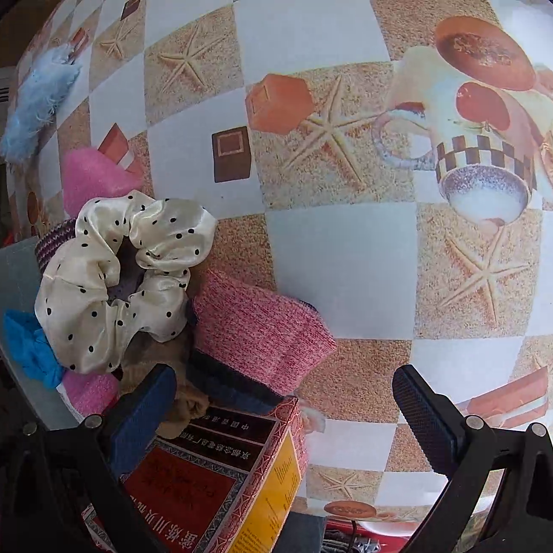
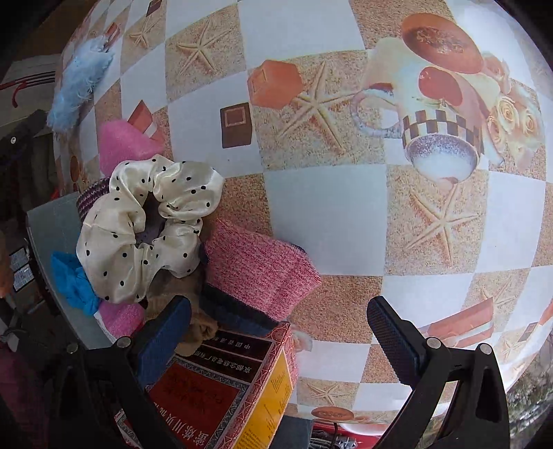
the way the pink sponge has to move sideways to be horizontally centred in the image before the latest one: right.
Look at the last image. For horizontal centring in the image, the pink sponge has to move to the right.
